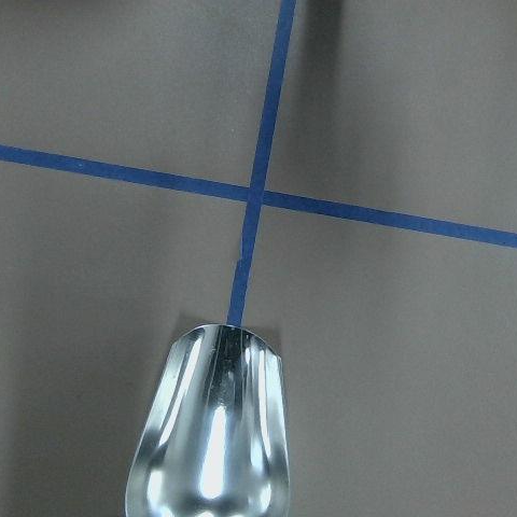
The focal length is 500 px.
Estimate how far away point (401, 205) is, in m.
0.34
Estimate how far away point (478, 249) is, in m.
0.35
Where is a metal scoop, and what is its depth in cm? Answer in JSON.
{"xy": [212, 451], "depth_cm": 30.8}
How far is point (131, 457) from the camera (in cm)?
33.2
